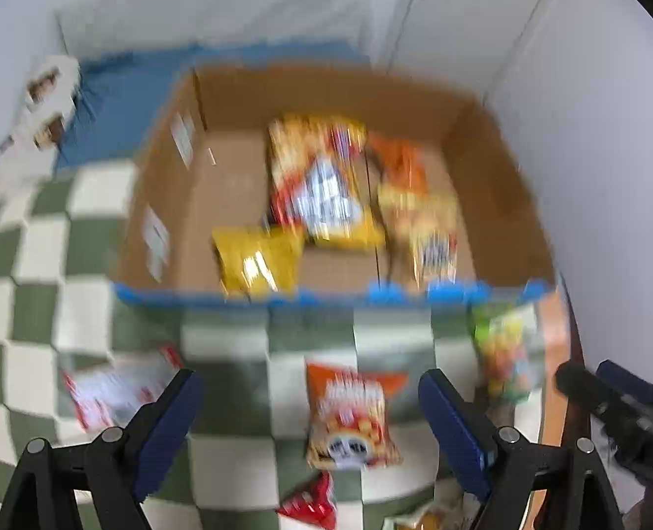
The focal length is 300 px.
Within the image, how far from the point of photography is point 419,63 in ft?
4.807

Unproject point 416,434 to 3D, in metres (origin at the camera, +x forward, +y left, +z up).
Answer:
(0.228, -0.081, -0.146)

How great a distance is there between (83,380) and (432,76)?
2.091m

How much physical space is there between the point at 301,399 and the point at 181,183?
0.226 meters

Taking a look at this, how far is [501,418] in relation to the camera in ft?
0.827

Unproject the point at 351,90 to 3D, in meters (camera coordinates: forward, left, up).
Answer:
(0.284, -0.029, 0.187)

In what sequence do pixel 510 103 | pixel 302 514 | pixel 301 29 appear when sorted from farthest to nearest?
1. pixel 510 103
2. pixel 301 29
3. pixel 302 514

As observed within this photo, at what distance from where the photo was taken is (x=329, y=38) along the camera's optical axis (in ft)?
3.861

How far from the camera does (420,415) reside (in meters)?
0.235

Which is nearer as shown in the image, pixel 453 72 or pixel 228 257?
pixel 228 257

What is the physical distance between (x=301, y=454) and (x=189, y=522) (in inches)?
4.99

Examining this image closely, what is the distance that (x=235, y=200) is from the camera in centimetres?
29.1

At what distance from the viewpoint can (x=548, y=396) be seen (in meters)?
0.266

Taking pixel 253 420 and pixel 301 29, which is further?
pixel 301 29

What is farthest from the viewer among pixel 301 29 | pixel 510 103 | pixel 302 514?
pixel 510 103

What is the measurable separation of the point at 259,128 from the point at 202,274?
18.3 cm

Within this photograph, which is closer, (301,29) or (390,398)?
(390,398)

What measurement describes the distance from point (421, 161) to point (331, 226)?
0.170 meters

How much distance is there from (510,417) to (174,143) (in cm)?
43.8

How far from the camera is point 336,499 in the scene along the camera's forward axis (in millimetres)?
202

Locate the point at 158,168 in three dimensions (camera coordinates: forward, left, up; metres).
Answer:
(0.211, 0.136, 0.082)

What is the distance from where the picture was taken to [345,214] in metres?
0.275

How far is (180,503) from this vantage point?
0.177 m
